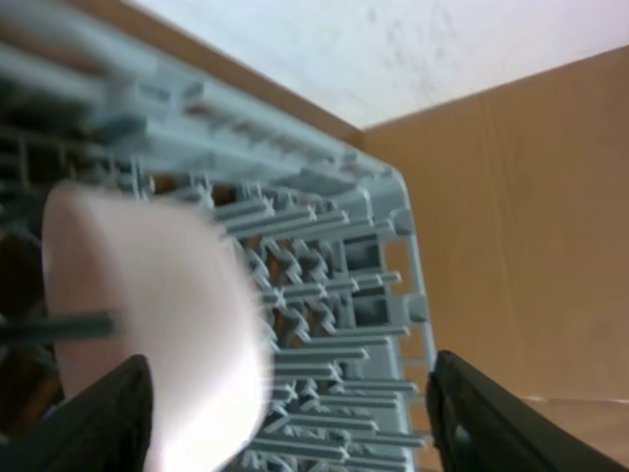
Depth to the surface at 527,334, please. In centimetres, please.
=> Roughly 56.0 cm.
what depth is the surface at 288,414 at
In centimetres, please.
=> Roughly 35.6 cm.
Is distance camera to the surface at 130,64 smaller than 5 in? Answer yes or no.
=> No.
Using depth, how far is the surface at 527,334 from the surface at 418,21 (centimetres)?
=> Roughly 40.2 cm.
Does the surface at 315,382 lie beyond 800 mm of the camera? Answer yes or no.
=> No.
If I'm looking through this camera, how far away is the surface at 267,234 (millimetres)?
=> Roughly 374 mm.
